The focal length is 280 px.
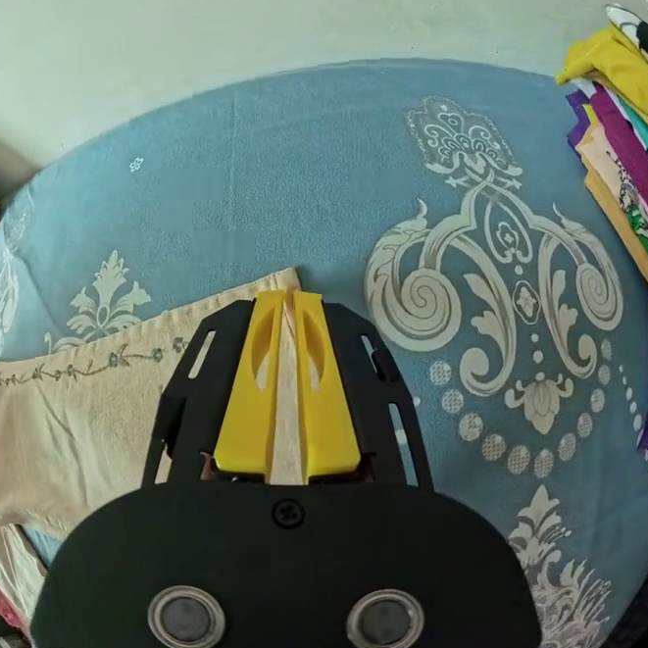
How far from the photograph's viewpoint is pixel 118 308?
0.220 metres

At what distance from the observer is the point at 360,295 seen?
0.194m

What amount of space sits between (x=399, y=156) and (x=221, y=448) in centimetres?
25.4

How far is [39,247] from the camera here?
0.270 meters

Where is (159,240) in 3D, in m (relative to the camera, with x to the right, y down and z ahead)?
(-0.158, -0.080, 0.228)

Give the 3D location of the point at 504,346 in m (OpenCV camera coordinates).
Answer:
(0.126, 0.017, 0.173)

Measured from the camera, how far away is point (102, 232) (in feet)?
0.806

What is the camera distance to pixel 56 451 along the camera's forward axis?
19.5 cm

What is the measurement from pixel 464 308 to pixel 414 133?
172 mm

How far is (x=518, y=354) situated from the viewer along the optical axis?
170 mm

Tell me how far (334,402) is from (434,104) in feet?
1.044

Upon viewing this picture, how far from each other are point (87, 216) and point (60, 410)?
248mm

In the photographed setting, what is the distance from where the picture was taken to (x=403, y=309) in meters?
0.188

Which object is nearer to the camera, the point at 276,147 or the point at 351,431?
the point at 351,431

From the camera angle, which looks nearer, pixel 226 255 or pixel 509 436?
pixel 509 436

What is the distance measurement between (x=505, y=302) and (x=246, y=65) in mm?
406

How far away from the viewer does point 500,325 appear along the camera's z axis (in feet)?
0.580

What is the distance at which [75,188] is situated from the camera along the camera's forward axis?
0.925ft

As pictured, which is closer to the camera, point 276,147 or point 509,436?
point 509,436

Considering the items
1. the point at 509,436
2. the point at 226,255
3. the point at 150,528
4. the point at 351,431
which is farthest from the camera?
the point at 226,255

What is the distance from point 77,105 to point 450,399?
2.107 ft

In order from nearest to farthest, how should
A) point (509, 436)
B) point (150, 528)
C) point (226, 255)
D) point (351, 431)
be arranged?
point (150, 528) < point (351, 431) < point (509, 436) < point (226, 255)

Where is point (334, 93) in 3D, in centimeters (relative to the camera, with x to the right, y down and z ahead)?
(2.1, -25.5, 24.5)
